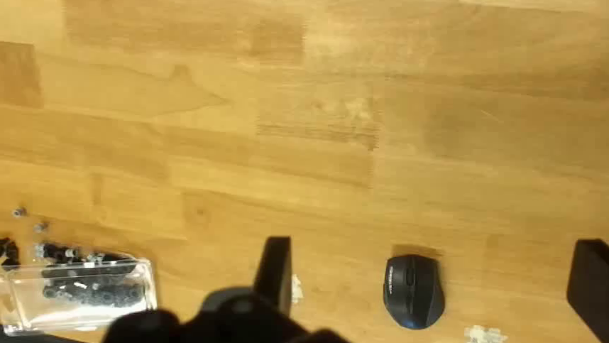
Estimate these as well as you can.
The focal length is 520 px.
**Where along the depth axis is the surface at (433, 341), counting from the camera?
(A) 24.8 in (B) 49.4 in**
A

**Could you estimate how far the surface at (546, 135) is from the camera?
(A) 13.1 in (B) 8.7 in (C) 19.5 in (D) 29.2 in**
C

**Quick one: depth of the surface at (491, 98)?
(A) 9.1 in (B) 19.6 in**
B

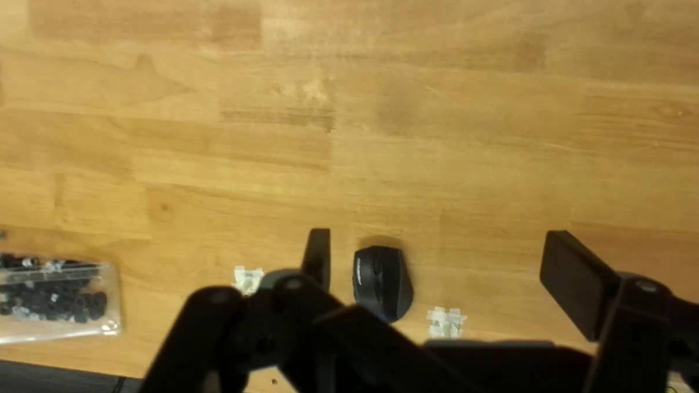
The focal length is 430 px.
**Where along the depth axis is the surface at (415, 266), counting from the camera?
(A) 35.6 in (B) 20.4 in**
B

**Could you estimate how far the surface at (376, 82) is from the camera?
(A) 18.2 in (B) 39.6 in (C) 187.6 in (D) 86.2 in**
A

**Quick one: depth of the surface at (7, 263)?
(A) 15.6 in (B) 22.9 in (C) 33.6 in**
B

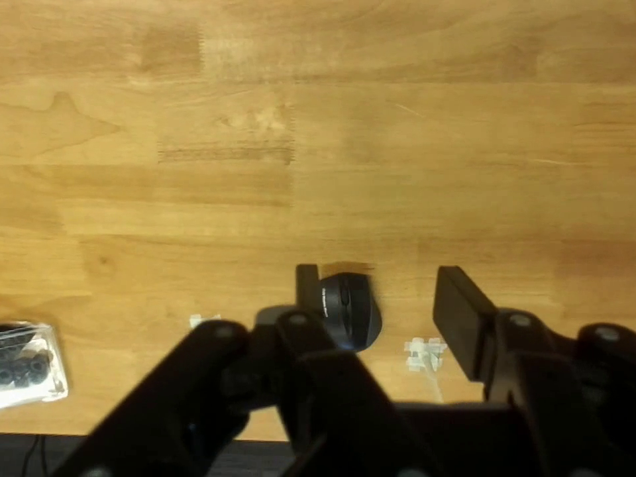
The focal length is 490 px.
**Where along the depth axis is the surface at (280, 340), counting from the camera?
(A) 9.7 in (B) 4.7 in**
B

**Could you estimate how far the surface at (556, 38) is from the camera?
(A) 24.5 in (B) 17.0 in**
B

**Quick one: depth of the surface at (327, 239)?
(A) 43.6 in (B) 9.3 in (C) 4.3 in (D) 20.2 in**
D

